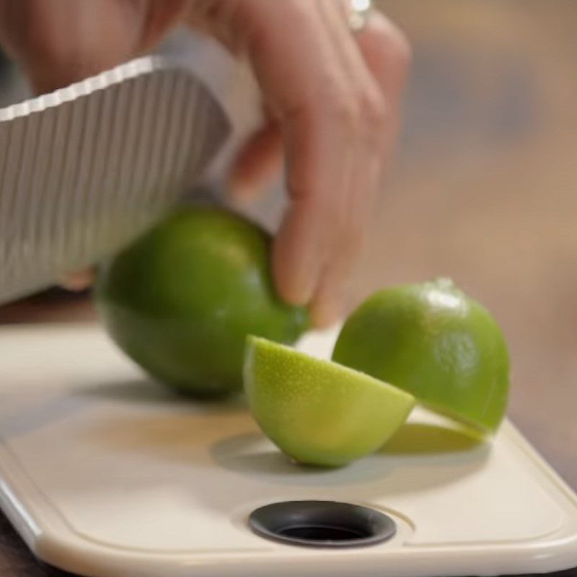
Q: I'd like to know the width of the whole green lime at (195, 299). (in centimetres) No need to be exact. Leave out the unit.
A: 6
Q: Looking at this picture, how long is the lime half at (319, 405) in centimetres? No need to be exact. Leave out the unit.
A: 4
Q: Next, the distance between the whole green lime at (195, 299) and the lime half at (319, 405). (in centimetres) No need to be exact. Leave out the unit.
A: 8
